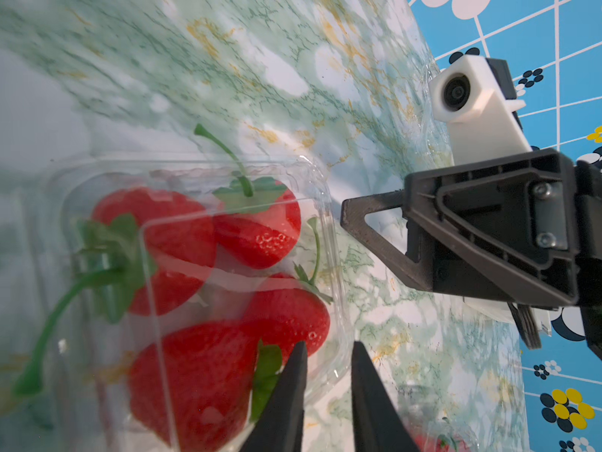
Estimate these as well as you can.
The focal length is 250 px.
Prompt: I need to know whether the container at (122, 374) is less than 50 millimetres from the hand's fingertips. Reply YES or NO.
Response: NO

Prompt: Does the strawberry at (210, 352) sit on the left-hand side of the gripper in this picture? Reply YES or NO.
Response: YES

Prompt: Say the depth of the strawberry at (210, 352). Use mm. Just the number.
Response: 94

